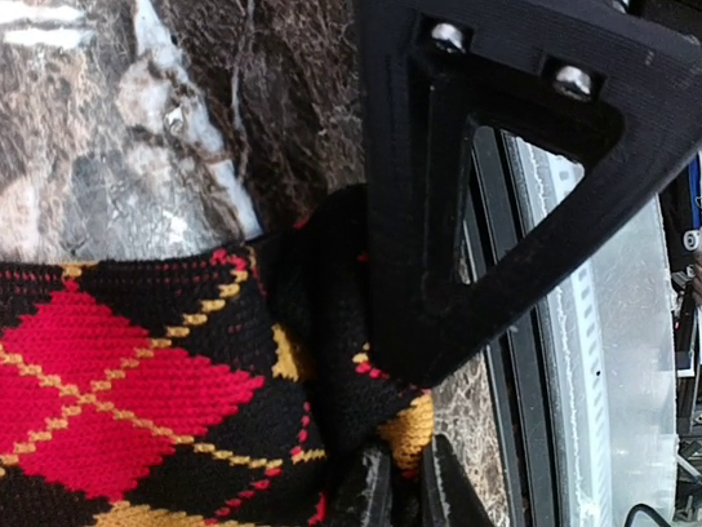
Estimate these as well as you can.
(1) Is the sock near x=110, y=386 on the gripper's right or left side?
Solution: left
